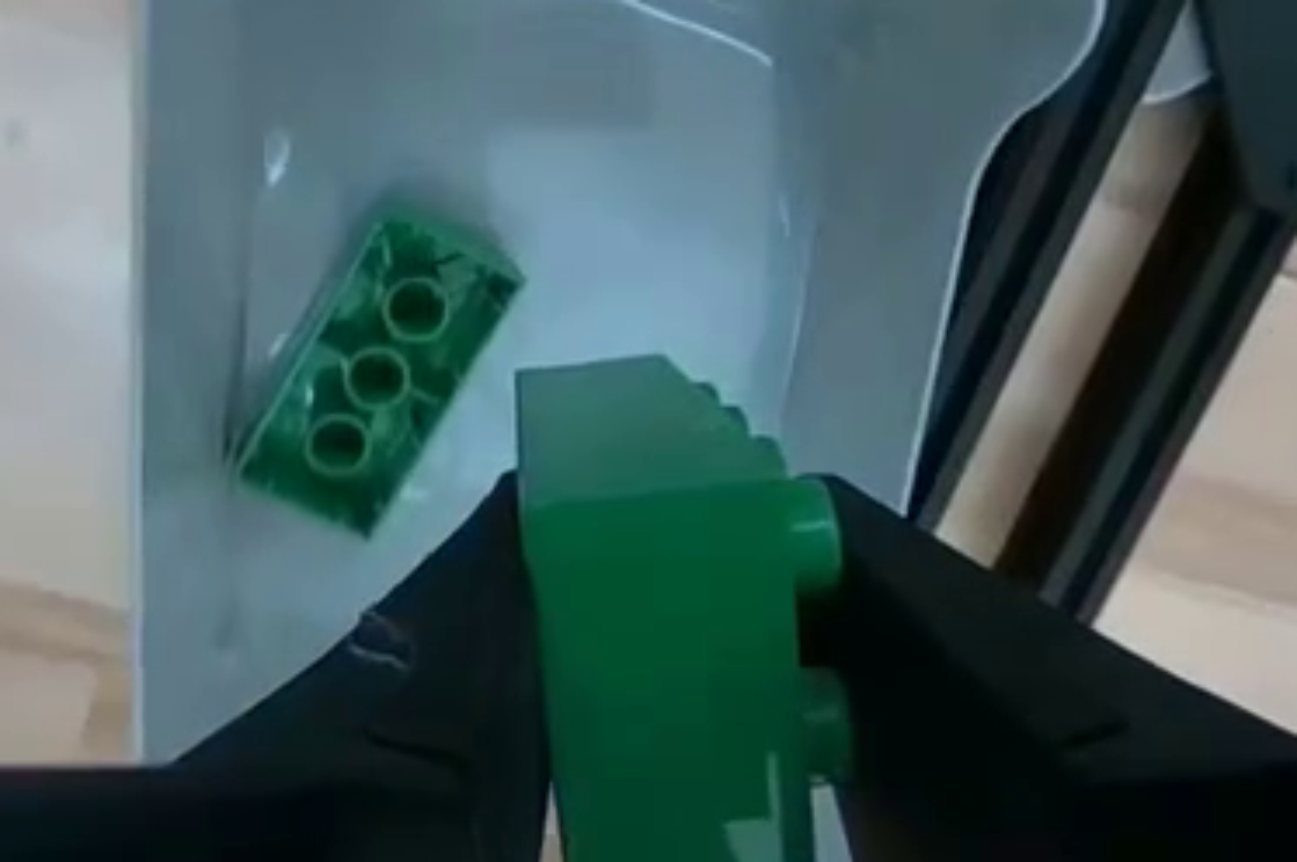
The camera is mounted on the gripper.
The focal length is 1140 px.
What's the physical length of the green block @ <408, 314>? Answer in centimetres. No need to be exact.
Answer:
7
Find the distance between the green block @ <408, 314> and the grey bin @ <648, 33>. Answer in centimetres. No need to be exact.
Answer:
8
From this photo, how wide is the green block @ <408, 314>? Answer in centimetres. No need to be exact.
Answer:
3
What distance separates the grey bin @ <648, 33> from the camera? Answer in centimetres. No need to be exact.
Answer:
24
